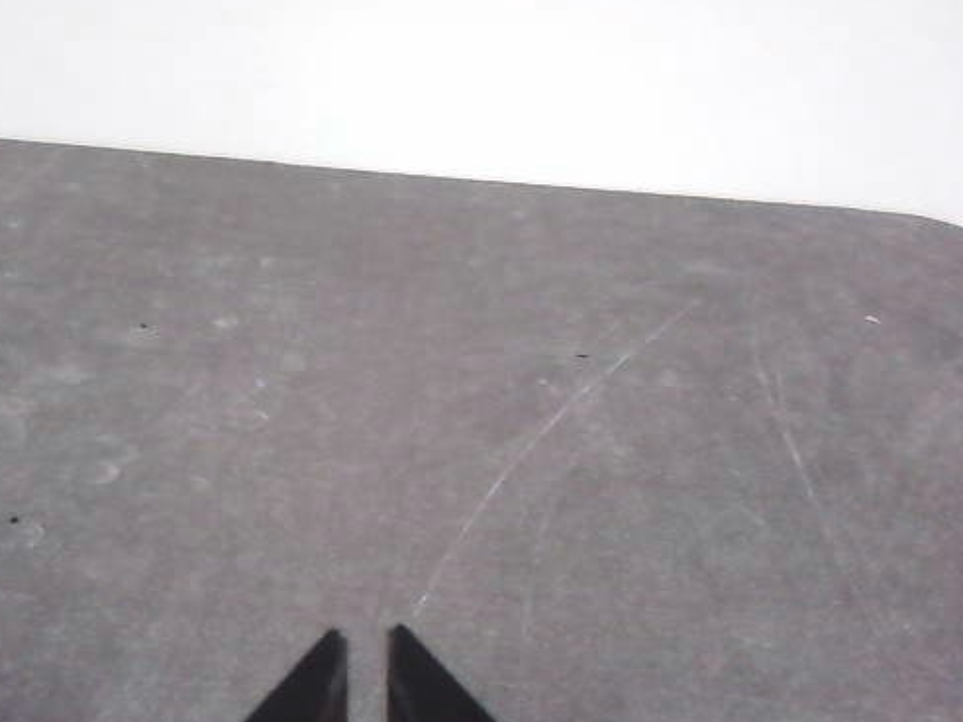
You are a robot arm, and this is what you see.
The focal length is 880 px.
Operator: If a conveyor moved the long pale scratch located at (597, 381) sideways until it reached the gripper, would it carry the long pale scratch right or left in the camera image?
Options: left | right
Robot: left
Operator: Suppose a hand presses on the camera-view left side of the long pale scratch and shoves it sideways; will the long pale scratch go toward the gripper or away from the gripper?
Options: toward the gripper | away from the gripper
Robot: away from the gripper
